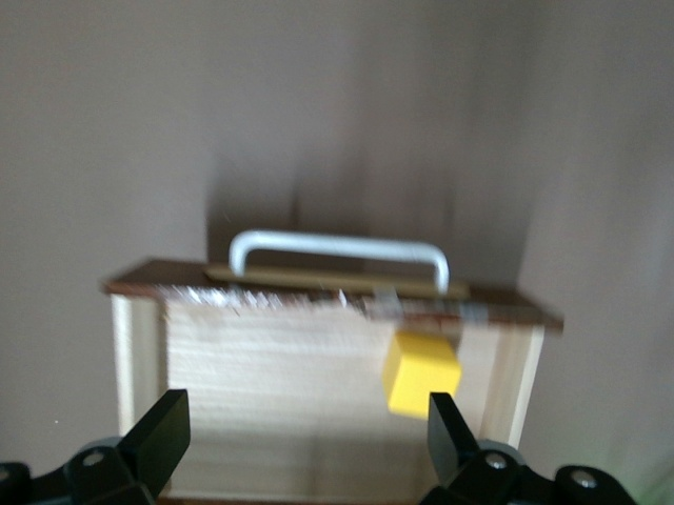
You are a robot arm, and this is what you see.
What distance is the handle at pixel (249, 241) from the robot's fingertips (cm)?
16.9 centimetres

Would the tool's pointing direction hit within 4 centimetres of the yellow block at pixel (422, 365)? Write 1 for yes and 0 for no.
0

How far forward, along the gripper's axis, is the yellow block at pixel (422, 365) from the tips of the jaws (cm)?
16.5 centimetres

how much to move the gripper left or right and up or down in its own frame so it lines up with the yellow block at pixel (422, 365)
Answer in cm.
right: 8.1 centimetres, then down: 5.1 centimetres

